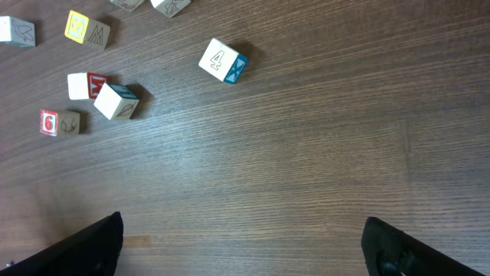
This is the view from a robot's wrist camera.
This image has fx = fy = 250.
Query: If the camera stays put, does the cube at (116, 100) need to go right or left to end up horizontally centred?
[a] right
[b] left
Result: [a]
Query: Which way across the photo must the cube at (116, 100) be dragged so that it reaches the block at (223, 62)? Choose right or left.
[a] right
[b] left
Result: [a]
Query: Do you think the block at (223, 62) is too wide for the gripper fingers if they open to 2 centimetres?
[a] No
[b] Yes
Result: [b]
